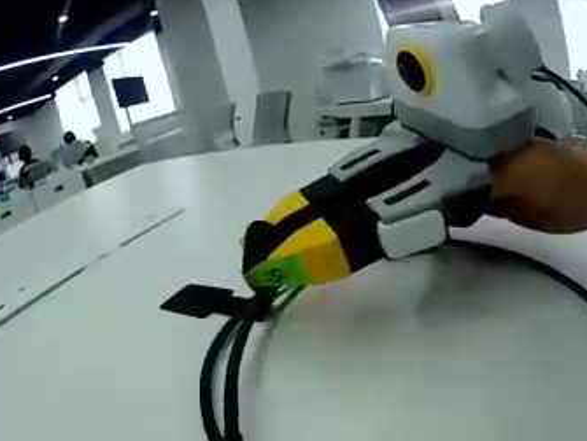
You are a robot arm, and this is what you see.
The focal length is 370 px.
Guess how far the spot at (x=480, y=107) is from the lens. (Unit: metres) 0.152 metres
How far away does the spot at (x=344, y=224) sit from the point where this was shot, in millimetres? 177 millimetres
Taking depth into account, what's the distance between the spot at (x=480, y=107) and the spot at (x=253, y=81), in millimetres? 4333 millimetres
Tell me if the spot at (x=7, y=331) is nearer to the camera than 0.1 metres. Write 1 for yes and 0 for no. 0
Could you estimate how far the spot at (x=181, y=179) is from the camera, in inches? 27.9 inches
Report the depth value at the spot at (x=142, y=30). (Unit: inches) 193.7 inches
